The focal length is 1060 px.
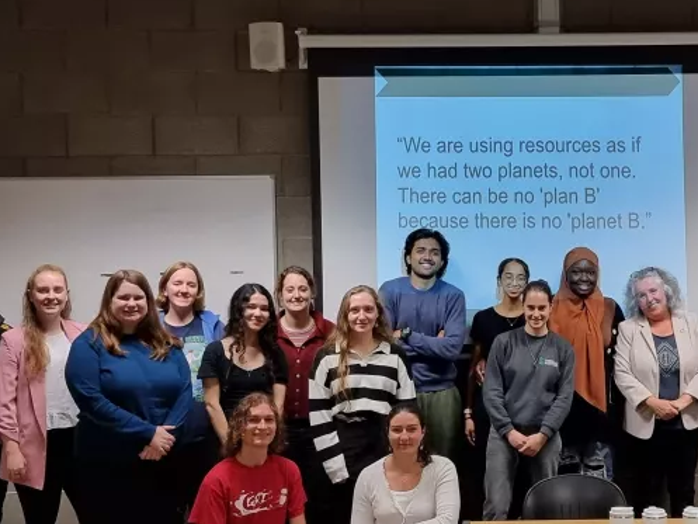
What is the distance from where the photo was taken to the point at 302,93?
5.50 metres

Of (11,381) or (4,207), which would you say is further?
(4,207)

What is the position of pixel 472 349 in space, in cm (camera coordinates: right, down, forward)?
(60, 42, 513)

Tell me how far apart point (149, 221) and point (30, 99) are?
33.5 inches

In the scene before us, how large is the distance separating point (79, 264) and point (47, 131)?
687mm

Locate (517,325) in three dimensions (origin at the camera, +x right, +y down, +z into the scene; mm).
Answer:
(797, 299, 4964)

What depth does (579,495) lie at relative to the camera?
3777mm

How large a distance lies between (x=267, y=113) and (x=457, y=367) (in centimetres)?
161

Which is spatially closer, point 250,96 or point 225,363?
point 225,363

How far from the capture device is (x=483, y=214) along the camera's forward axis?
530cm

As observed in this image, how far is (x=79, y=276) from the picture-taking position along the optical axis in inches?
219

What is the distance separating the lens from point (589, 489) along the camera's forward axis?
3.78m

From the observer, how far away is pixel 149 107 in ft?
18.3

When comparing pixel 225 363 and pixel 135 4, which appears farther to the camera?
pixel 135 4

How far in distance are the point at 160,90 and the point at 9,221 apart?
98cm

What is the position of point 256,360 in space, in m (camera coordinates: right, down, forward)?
(-0.38, 0.41, 4.59)

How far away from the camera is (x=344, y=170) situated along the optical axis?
542cm

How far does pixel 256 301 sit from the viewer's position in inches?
180

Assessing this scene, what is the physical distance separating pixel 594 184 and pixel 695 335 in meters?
0.95

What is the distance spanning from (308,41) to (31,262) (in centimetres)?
175

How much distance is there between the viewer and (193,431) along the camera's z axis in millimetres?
4463
